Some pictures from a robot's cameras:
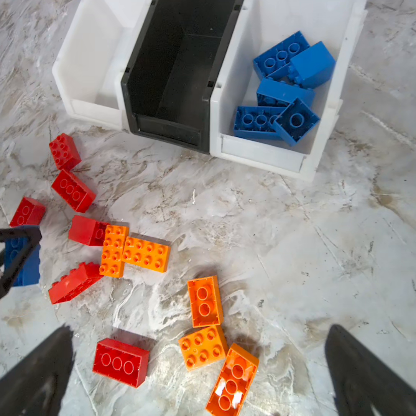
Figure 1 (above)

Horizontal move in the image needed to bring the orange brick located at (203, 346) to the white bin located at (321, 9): right.
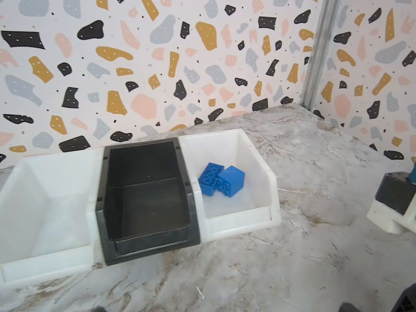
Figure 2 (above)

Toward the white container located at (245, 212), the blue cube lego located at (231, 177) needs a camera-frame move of 1.6 centimeters to the right, 5.1 centimeters down and 6.7 centimeters back.
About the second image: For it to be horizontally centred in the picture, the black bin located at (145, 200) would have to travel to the right.
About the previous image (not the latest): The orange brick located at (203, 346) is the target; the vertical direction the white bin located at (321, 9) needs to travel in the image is down.
